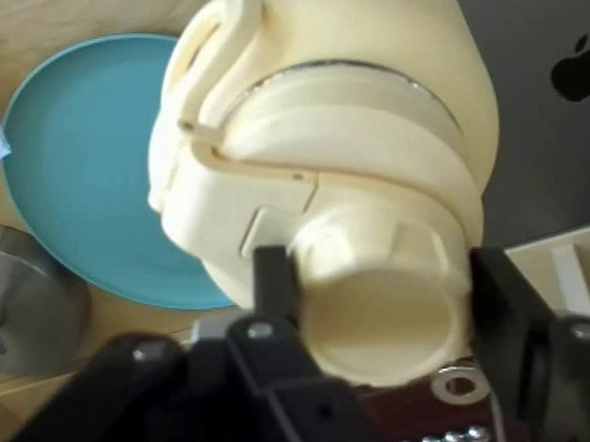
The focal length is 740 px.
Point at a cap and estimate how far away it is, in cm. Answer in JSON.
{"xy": [382, 282], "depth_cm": 15.5}
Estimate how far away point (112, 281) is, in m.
0.653
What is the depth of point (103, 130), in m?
0.571
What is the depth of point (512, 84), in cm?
49.3
